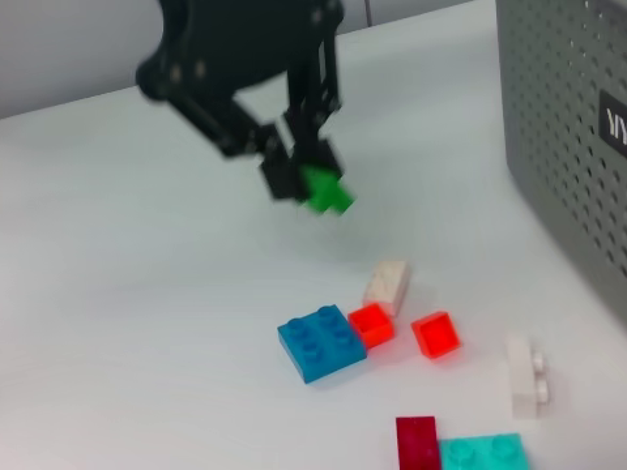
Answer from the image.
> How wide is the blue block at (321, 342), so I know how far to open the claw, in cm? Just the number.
3.2
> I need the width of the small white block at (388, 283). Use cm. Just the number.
1.8
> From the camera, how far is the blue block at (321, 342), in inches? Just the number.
14.4
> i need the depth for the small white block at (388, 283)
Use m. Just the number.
0.389
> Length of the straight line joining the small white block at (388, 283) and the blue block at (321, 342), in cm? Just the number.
4.8
